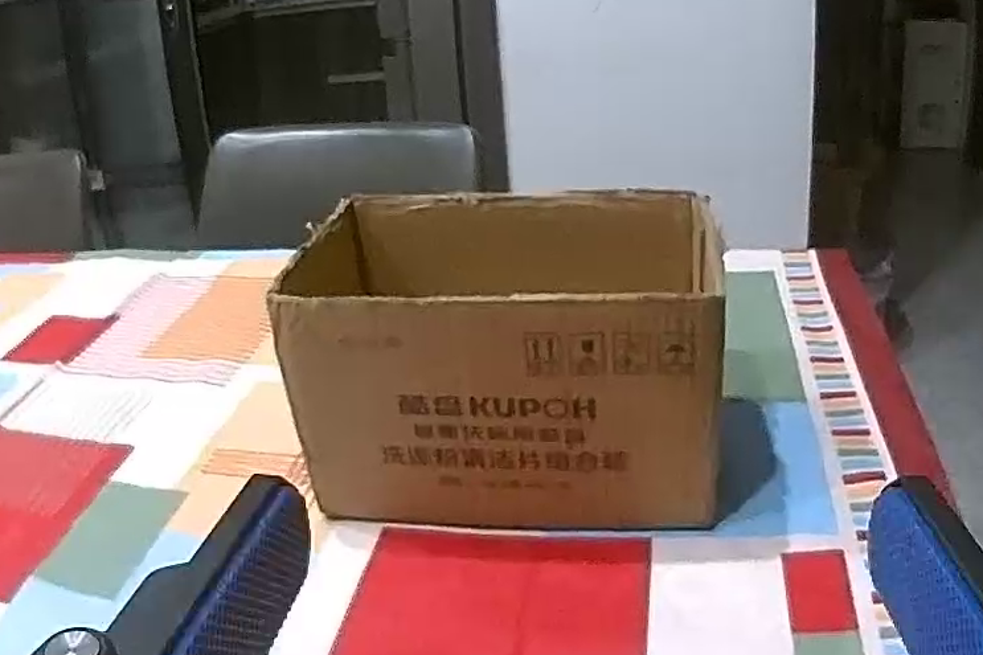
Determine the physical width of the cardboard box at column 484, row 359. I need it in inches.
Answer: 9.0 inches, roughly.
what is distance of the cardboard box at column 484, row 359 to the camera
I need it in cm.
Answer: 39.6 centimeters.
